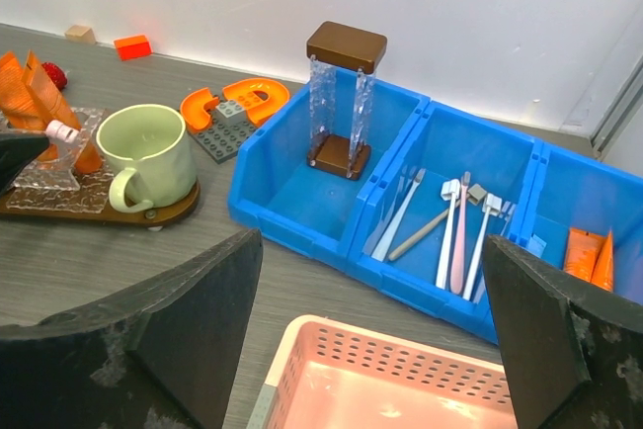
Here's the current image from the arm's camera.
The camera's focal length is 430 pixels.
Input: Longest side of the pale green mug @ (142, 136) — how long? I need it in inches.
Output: 5 inches.
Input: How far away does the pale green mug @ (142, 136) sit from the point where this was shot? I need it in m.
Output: 0.50 metres.
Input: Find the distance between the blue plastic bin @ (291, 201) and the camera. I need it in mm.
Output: 558 millimetres.
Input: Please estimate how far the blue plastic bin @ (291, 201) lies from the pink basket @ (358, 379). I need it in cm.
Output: 24 centimetres.
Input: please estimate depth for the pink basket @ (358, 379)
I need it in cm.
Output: 42 centimetres.
